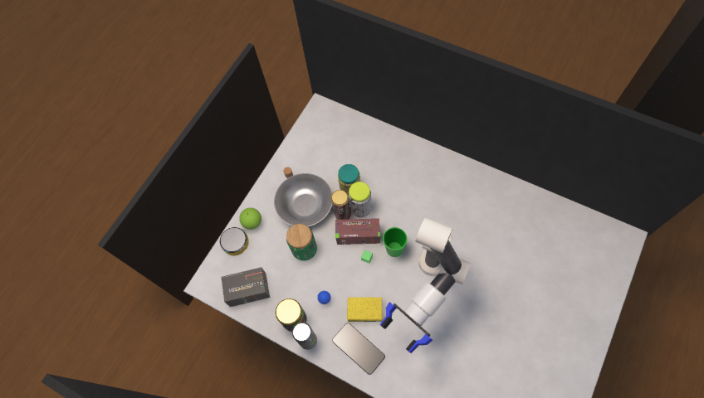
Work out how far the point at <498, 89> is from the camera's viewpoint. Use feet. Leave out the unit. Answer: 5
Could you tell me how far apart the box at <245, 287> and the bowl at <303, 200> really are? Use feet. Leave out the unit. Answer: 1
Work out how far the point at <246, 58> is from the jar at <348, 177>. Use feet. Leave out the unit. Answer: 2
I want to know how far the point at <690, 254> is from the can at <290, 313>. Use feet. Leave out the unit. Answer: 6
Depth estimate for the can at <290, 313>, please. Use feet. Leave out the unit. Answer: 5
